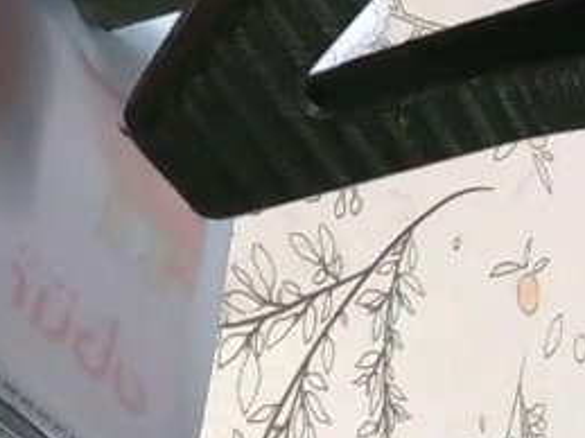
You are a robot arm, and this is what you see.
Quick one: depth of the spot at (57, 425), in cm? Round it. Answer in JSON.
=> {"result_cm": 10}
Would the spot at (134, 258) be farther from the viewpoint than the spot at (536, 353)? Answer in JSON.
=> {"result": false}
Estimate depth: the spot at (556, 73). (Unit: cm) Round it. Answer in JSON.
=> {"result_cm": 9}
